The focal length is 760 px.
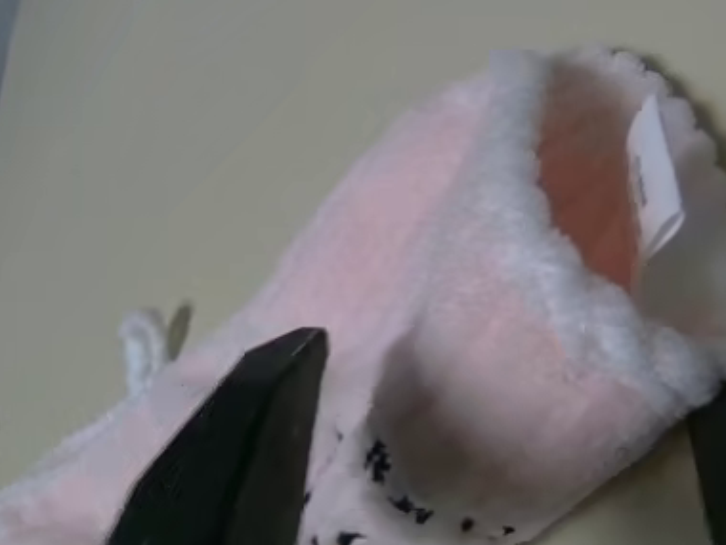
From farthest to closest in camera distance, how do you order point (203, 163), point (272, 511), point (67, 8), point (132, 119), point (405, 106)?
point (67, 8)
point (132, 119)
point (203, 163)
point (405, 106)
point (272, 511)

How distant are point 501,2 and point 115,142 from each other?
331 mm

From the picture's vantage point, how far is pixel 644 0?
158 millimetres

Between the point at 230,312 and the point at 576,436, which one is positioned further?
the point at 230,312

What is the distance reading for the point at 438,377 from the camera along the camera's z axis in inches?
4.73

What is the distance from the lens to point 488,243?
0.375 feet

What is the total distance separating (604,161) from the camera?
0.12 meters

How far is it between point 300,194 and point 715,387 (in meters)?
0.18

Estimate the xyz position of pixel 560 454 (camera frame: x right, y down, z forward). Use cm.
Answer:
(3.0, 2.7, 11.0)

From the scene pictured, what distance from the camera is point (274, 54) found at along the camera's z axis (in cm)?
31.1

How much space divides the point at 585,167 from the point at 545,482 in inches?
2.03

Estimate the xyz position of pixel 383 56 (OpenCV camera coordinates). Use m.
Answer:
(0.007, -0.068, 0.239)

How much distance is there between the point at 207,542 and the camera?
0.07 meters

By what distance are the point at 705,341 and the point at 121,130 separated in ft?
1.40

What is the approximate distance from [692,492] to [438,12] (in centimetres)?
15.4

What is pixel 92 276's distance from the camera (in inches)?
16.86

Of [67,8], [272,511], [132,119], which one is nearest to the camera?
[272,511]

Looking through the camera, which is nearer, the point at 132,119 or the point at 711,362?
the point at 711,362

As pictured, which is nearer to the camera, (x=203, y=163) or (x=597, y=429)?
(x=597, y=429)

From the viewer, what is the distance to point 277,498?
0.10m

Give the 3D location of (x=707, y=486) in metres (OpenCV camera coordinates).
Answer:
(0.047, 0.029, 0.098)

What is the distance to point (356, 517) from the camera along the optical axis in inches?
5.18

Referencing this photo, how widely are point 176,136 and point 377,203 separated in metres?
0.23
